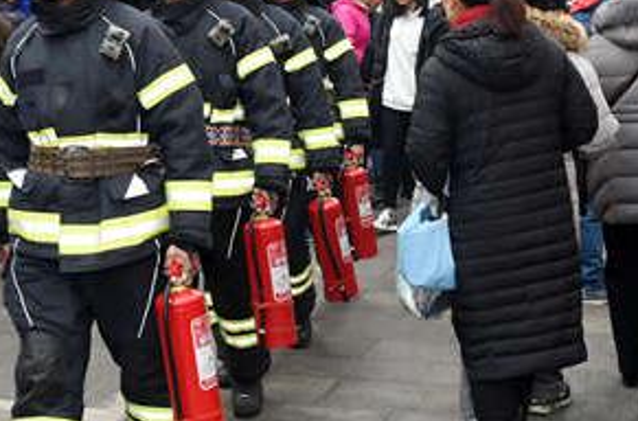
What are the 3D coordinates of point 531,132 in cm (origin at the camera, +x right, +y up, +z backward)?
(71, 26, -415)

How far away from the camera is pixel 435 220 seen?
431 centimetres

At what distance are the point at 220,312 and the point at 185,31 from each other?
3.94 ft

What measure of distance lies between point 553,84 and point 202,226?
1.28 meters

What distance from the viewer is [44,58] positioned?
12.8 ft

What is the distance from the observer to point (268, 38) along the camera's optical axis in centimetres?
535

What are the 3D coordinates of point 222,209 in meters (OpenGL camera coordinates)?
(-0.40, 0.01, -5.12)

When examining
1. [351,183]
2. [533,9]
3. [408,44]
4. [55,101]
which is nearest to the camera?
[55,101]

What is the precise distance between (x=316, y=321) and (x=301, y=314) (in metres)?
0.73

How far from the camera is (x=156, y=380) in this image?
405 cm

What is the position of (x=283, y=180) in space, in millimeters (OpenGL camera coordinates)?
(-148, 126, -5225)

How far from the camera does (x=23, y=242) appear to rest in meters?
3.97

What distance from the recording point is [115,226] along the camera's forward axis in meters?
3.86

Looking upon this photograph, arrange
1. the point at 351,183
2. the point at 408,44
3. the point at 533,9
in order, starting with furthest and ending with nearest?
the point at 408,44 → the point at 351,183 → the point at 533,9

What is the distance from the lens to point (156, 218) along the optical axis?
398 cm

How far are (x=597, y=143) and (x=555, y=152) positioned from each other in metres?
0.65

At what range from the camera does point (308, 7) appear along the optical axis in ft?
22.2

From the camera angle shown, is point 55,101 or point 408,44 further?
point 408,44

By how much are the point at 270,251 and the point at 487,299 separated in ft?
4.45

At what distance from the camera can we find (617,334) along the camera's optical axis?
210 inches

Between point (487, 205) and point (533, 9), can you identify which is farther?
point (533, 9)

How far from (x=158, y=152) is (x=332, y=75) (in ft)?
10.0

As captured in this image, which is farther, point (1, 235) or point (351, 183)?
point (351, 183)
